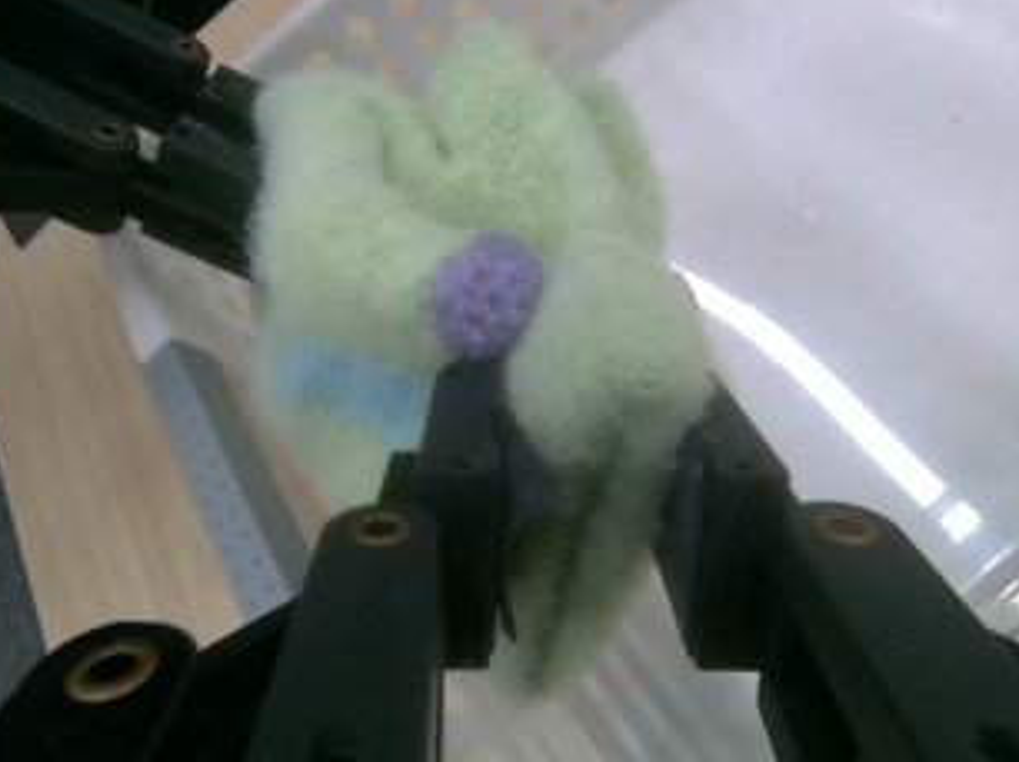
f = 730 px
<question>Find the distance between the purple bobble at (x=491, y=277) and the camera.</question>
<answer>96 millimetres</answer>
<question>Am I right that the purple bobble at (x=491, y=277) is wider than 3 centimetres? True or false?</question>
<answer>false</answer>
